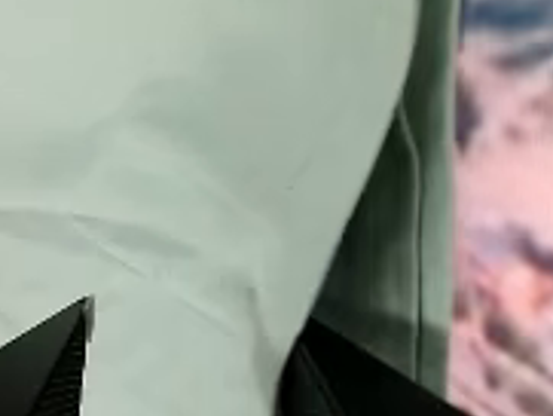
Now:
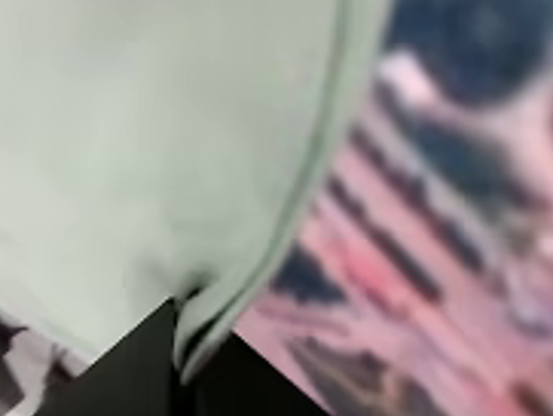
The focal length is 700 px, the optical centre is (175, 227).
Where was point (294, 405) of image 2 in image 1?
on the gripper
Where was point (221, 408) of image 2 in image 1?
on the gripper
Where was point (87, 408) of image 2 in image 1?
on the gripper
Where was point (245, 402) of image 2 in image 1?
on the gripper
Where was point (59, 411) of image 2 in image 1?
on the gripper
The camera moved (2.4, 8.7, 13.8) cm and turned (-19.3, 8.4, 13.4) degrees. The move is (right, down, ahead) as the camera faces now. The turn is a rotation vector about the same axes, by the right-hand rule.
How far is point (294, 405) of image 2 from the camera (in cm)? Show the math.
In image 1: it moves with the camera, so can't triangulate
Depth ≈ 13.3 cm
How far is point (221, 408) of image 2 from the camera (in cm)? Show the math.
In image 1: it moves with the camera, so can't triangulate
Depth ≈ 13.5 cm
